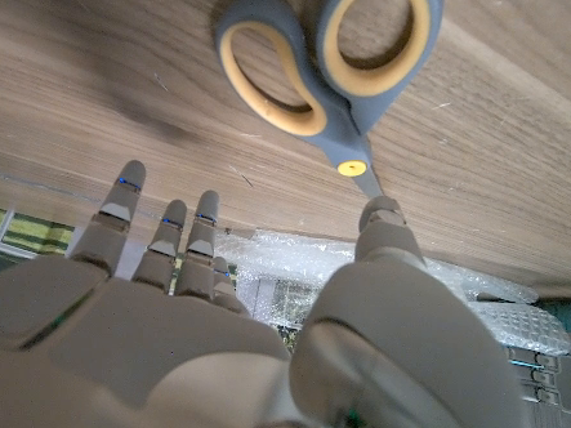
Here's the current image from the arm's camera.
What's the distance from my viewpoint to point (490, 157) in millimeters? Just the number.

193

Work out how far point (558, 48) is from the camera's viewpoint. Give it in millimeters. Just the number.

127

Please report the distance between the lens and point (567, 93). Give it in millimeters. Just the number.

145

Range to point (230, 200) in millimeters? Just the number.

300

Please report the distance between the lens and point (41, 52). Give it in millimeters. Just the number.

138

Need depth of point (563, 177) from the camera. Give it in millimeters. Just the number.

204

